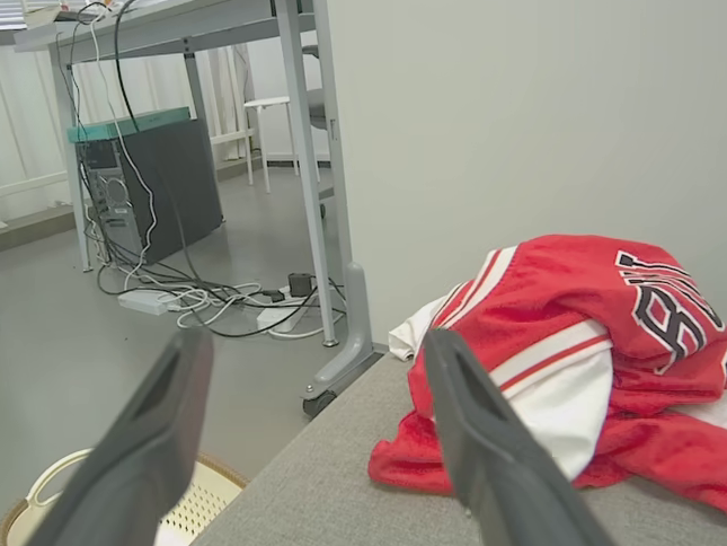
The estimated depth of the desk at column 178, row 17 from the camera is 49.0 in.
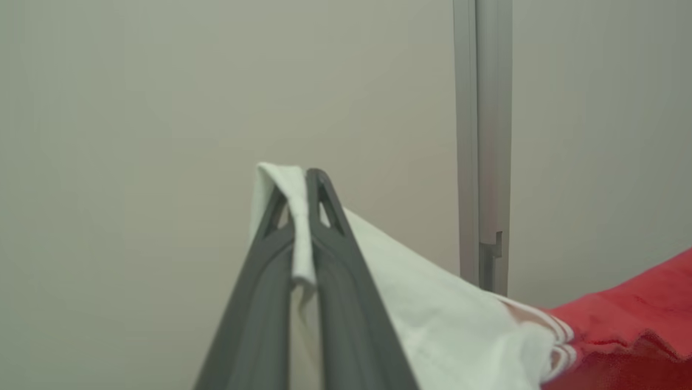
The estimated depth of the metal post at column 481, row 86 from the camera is 15.5 in.
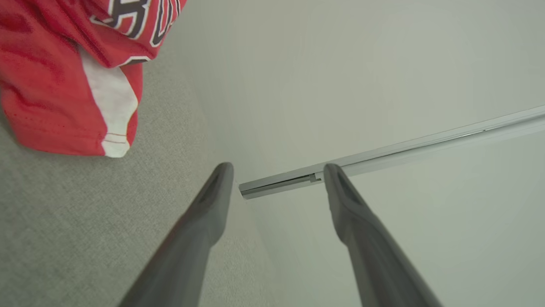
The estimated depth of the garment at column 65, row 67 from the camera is 6.2 in.
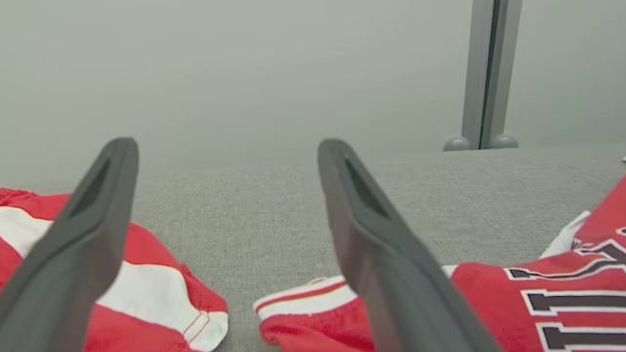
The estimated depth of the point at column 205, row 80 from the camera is 28.1 in.
